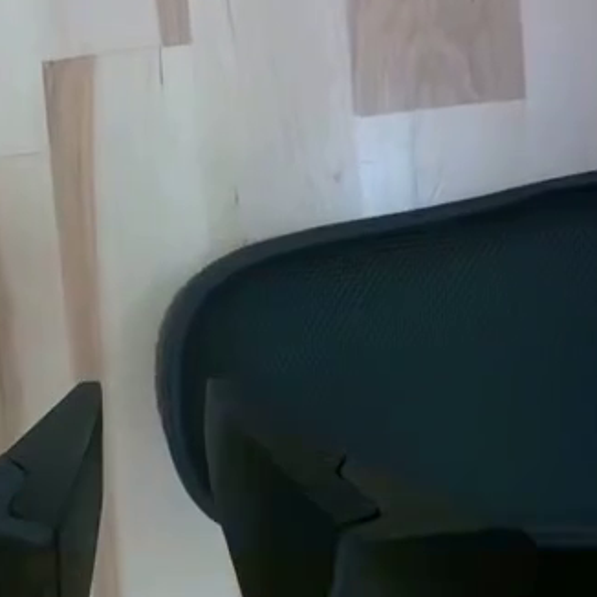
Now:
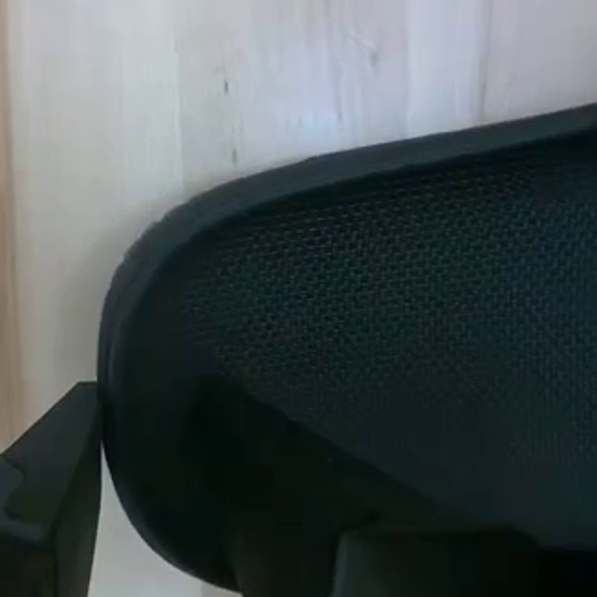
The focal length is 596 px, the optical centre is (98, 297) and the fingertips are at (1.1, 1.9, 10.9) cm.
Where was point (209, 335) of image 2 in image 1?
[237, 357]
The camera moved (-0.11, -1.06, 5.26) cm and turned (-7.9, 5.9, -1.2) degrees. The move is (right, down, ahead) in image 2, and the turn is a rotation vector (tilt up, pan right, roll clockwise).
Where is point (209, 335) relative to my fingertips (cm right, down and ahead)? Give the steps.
In image 1: (237, 357)
Lens distortion: small
Corrected for the turn = (237, 357) rotated by (7.9, -5.9, 1.2) degrees = (173, 276)
Disparity in y = 276 − 335 = -59 px
Pixels from centre = 276 − 297 = -21 px
Depth = (focal length × move down − pixels from centre × move ahead) ÷ disparity = (596 × (-1.06) − (-21) × 5.26) ÷ (-59) = (-631.76 − (-110.46)) ÷ (-59) = -521.3 ÷ (-59) = 8.8 cm
Right of the camera = (x − centre x) × depth ÷ focal length = (209 − 98) × 8.8 ÷ 596 = 1.6 cm
Down from the camera = (y − centre y) × depth ÷ focal length = (335 − 297) × 8.8 ÷ 596 = 0.6 cm
From the fingertips = (right, down, depth) − fingertips = (1.6, 0.6, 8.8) − (1.1, 1.9, 10.9) = (0.5, -1.3, -2.1) cm
Is that point where the fingertips would close? no
